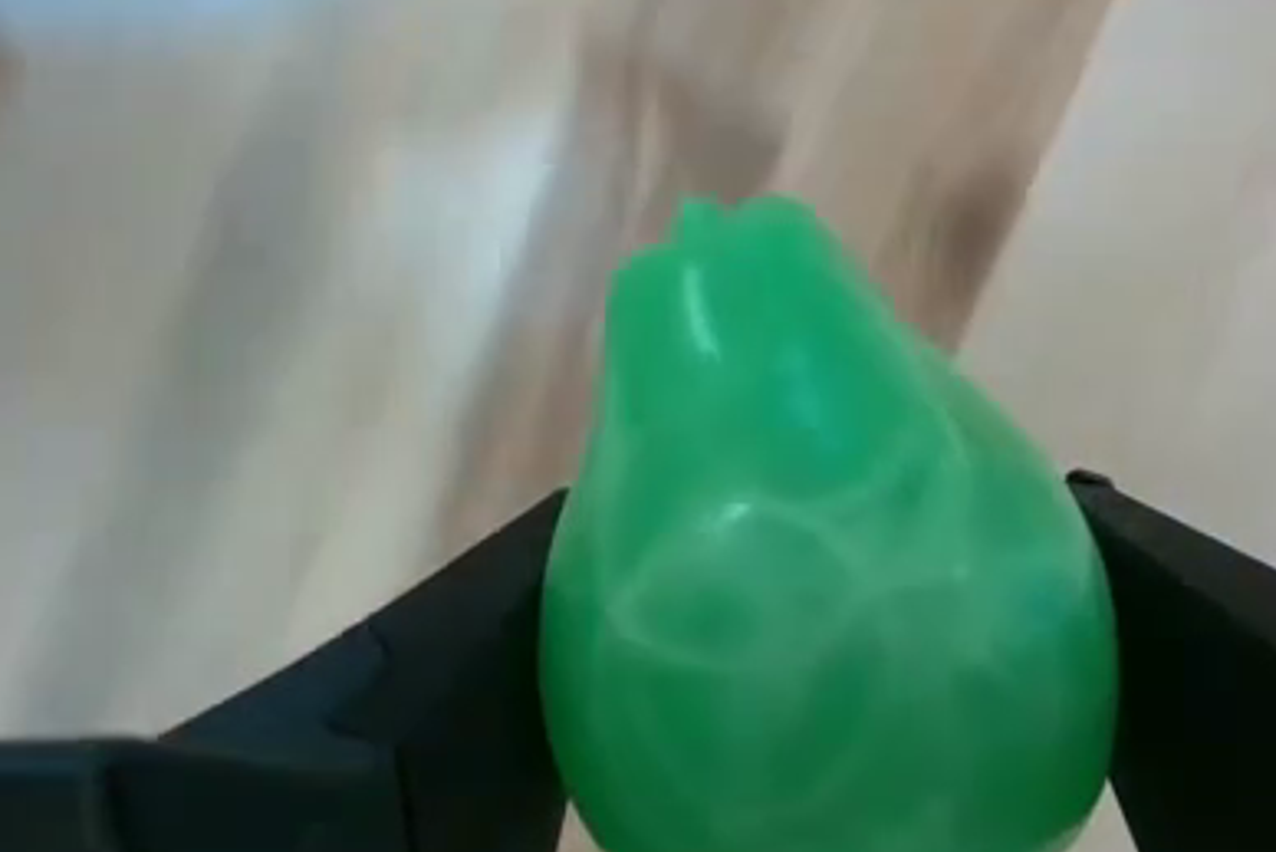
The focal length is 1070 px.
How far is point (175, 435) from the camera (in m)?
0.191
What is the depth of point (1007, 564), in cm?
7.6
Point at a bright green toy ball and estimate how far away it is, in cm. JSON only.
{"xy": [830, 666], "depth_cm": 7.2}
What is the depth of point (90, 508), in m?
0.191
